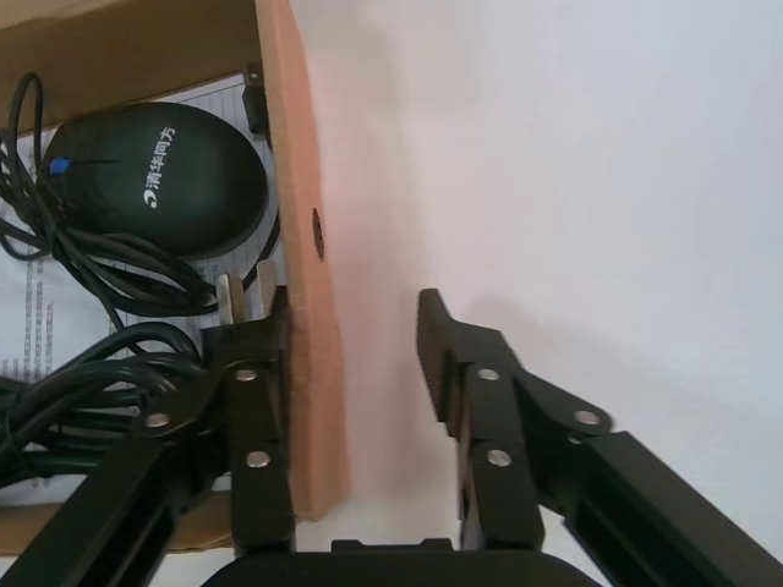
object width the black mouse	2.0 in
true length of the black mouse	3.4 in
